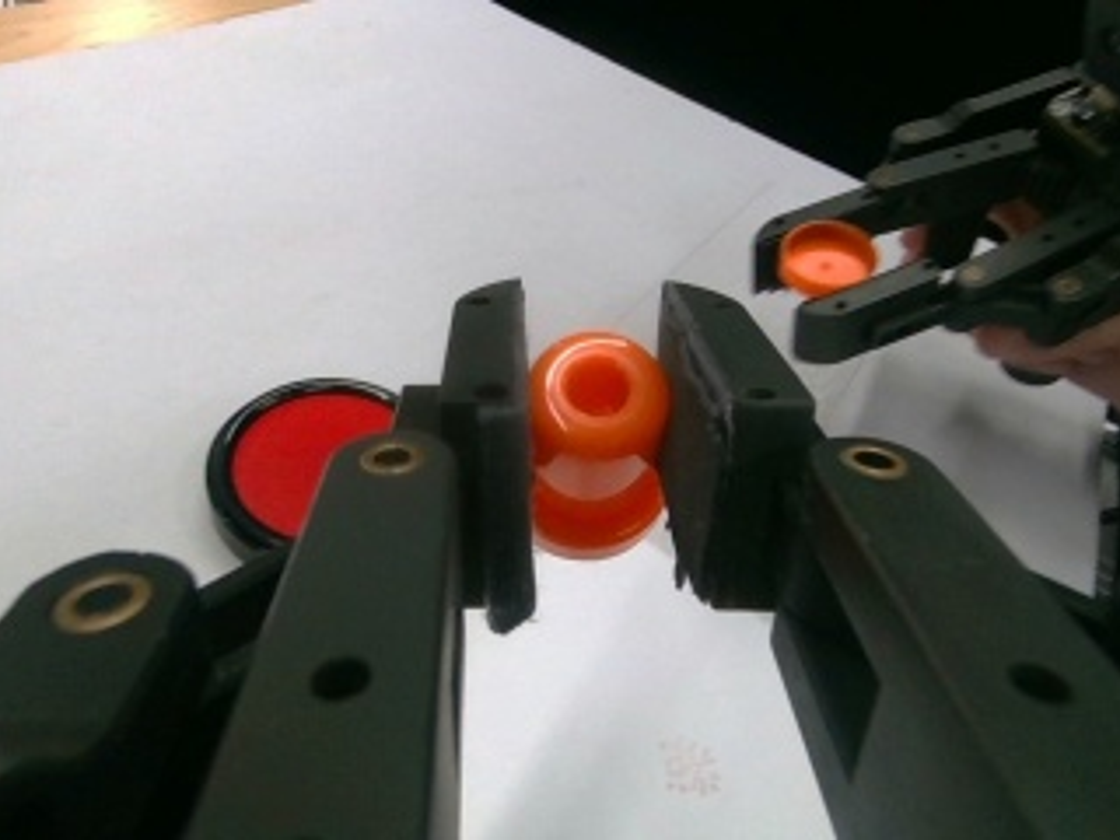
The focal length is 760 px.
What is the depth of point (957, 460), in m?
0.304
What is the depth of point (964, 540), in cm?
6.4
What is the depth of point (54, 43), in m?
0.396
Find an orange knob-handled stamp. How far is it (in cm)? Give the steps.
Position in the image: (596, 379)
Edges: (598, 334), (598, 558)
Span in the image = 558 - 334 = 224 px
Real span ≈ 3.1 cm
Distance = focal length × real span / span in the image = 760 × 3.1 / 224 = 10.5 cm
